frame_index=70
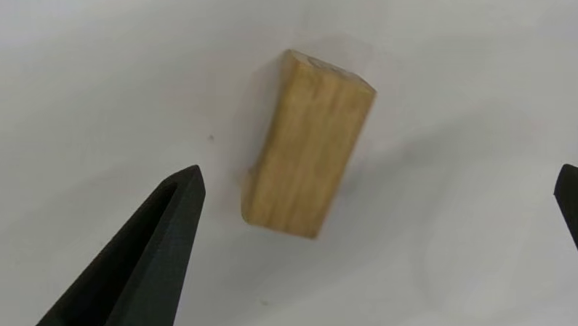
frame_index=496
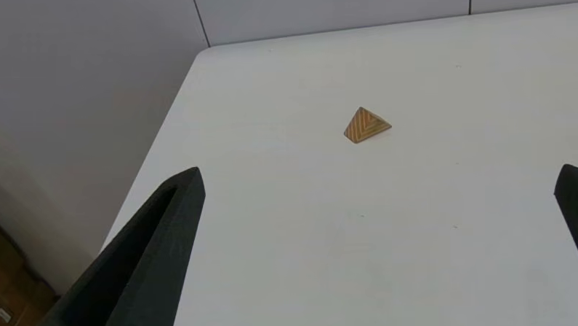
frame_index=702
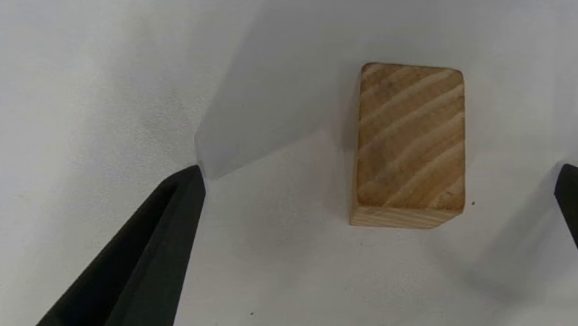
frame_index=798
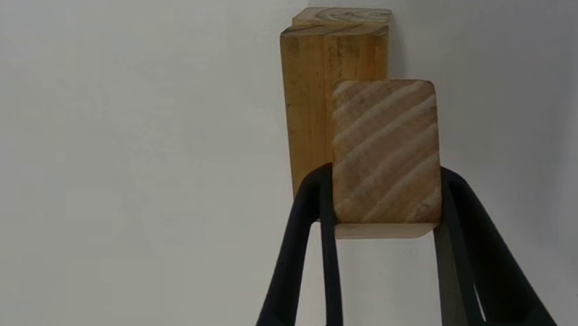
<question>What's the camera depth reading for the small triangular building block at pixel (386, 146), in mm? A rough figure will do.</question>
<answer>The depth is 107 mm.</answer>
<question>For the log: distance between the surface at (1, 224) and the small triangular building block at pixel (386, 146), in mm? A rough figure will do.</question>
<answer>Around 208 mm.</answer>
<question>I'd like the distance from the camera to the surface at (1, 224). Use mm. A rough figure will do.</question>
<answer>It's roughly 239 mm from the lens.</answer>
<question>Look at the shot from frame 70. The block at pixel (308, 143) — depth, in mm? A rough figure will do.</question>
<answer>The depth is 160 mm.</answer>
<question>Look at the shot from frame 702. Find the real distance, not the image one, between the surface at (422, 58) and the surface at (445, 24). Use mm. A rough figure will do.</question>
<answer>They're about 9 mm apart.</answer>
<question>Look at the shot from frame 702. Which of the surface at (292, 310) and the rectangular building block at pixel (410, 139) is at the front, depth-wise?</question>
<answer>That would be the rectangular building block at pixel (410, 139).</answer>
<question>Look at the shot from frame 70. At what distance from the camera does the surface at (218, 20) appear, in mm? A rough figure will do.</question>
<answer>Its depth is about 174 mm.</answer>
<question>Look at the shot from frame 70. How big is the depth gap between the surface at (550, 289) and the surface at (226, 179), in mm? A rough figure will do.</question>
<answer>Close to 43 mm.</answer>
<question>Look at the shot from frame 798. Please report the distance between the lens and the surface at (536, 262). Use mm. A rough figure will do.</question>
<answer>189 mm from the camera.</answer>
